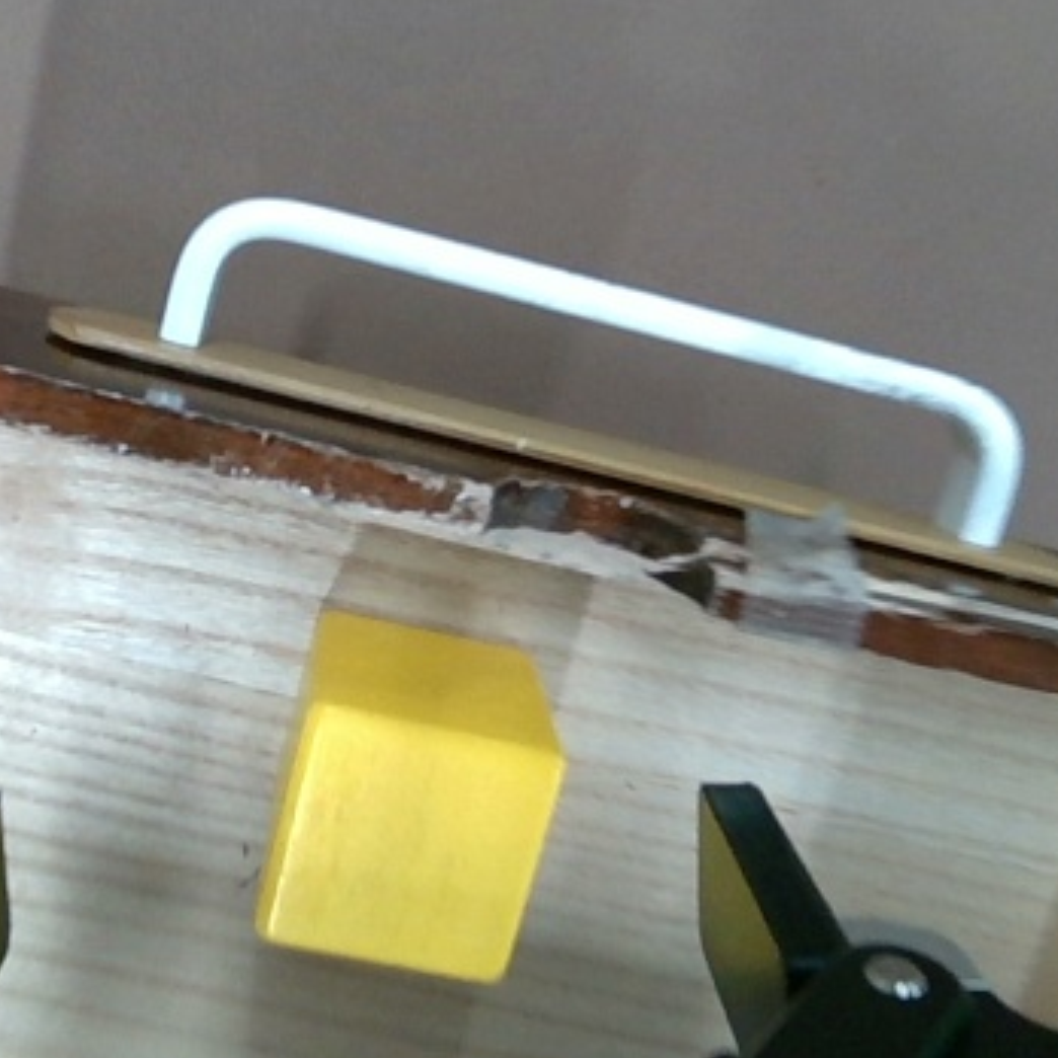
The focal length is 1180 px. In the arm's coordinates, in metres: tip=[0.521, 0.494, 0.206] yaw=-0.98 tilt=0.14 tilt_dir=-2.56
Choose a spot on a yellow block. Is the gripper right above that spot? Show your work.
Yellow block: at (427, 770)
Where the gripper would land: (375, 551)
Offset right in the picture ≈ 0.010 m
Offset up in the picture ≈ -0.021 m
Picture right, in the arm's axes = (cos(yaw), sin(yaw)) = (cos(-0.98), sin(-0.98)) = (0.557, -0.830)
Picture up, in the arm's axes = (-sin(yaw), cos(yaw)) = (0.830, 0.557)
Move = offset right * picture right + offset up * picture up = 0.010 * (0.557, -0.830) + (-0.021) * (0.830, 0.557) = (-0.012, -0.020) m
Target = tip + move = (0.521, 0.494) + (-0.012, -0.020) = (0.509, 0.474) m
Distance to move = sqrt((-0.012)^2 + (-0.020)^2) = 0.023 m
Lined up (within 0.02 m)? 0.023 >= 0.02, so no
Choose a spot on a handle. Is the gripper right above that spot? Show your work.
Handle: at (980, 497)
Where the gripper would land: (375, 551)
Offset right in the picture ≈ 0.117 m
Offset up in the picture ≈ 0.019 m
Picture right, in the arm's axes = (cos(yaw), sin(yaw)) = (cos(-0.98), sin(-0.98)) = (0.557, -0.830)
Picture up, in the arm's axes = (-sin(yaw), cos(yaw)) = (0.830, 0.557)
Move = offset right * picture right + offset up * picture up = 0.117 * (0.557, -0.830) + 0.019 * (0.830, 0.557) = (0.081, -0.087) m
Target = tip + move = (0.521, 0.494) + (0.081, -0.087) = (0.602, 0.407) m
Distance to move = sqrt(0.081^2 + (-0.087)^2) = 0.119 m
Lined up (within 0.02 m)? 0.119 >= 0.02, so no
